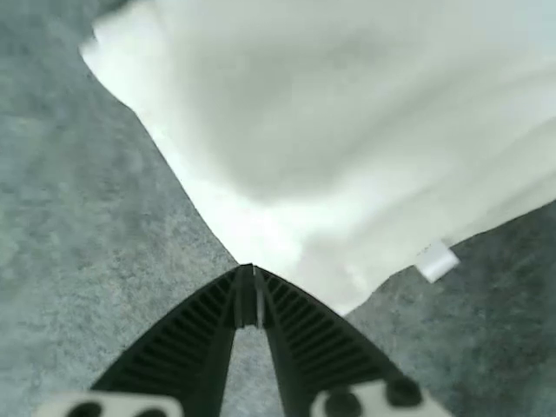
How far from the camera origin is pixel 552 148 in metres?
0.150

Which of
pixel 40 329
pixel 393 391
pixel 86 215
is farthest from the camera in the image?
pixel 40 329

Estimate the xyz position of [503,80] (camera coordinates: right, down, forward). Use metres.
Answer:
(0.081, -0.046, 0.140)

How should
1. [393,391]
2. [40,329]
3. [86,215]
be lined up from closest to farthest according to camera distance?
[393,391] → [86,215] → [40,329]

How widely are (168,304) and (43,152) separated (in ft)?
0.266

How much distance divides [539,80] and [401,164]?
5.5cm

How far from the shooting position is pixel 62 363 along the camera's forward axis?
0.190 meters

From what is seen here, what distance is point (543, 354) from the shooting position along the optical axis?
188mm

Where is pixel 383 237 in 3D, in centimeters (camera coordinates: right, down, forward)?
(4.5, 1.2, 16.4)

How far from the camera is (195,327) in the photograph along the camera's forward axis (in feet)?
0.324

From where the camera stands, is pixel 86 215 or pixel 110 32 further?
pixel 86 215

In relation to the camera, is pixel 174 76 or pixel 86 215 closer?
pixel 174 76

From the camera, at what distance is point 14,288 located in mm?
174

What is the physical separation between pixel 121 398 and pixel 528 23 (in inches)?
6.39

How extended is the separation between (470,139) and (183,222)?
0.383 ft

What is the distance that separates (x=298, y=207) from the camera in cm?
15.9

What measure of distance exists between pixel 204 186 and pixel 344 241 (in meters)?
0.062

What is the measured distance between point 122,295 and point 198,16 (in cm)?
11.9

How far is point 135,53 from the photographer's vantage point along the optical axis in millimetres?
136

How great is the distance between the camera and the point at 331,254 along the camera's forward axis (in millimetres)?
167

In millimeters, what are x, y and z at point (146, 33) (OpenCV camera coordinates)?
(-44, -60, 133)

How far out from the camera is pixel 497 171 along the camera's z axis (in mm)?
153
